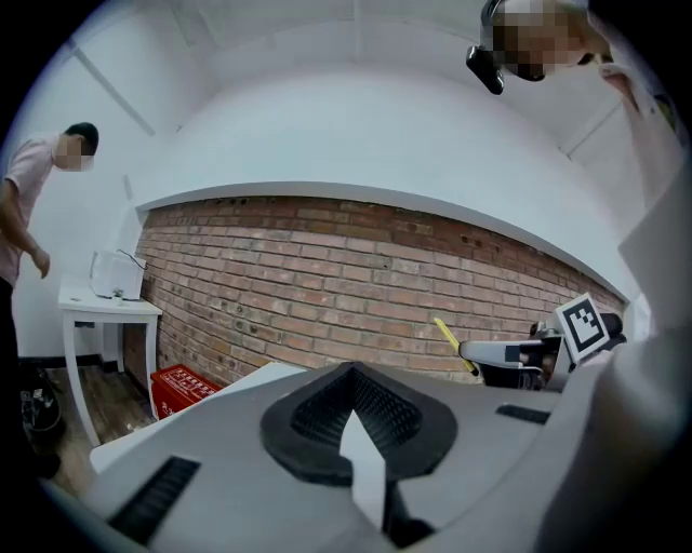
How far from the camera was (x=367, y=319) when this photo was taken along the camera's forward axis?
0.584m

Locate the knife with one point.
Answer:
[448, 337]

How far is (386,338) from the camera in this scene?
22.32 inches

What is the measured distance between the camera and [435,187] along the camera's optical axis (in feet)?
1.693

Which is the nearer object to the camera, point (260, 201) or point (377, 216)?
point (377, 216)

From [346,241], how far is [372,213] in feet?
0.557

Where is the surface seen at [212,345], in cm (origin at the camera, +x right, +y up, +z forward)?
(-62.2, -31.1, 59.1)

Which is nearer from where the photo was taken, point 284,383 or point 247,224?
point 284,383

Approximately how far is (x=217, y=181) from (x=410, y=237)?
3.050ft

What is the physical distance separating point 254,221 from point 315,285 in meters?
0.442

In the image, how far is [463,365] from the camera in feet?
1.719

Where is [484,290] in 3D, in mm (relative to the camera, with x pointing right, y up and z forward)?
(584, -53, 575)

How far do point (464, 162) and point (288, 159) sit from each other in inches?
30.01

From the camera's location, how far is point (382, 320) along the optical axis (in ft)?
1.904

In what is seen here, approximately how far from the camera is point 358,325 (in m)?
0.581

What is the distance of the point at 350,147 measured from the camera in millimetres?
569

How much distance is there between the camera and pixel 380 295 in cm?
59.8
